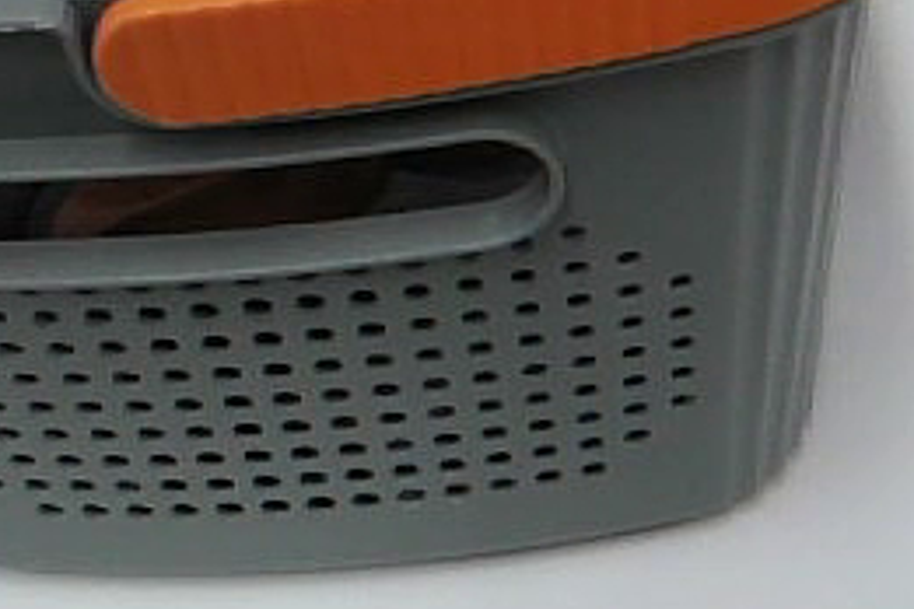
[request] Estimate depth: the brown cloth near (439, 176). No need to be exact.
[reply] 325 millimeters
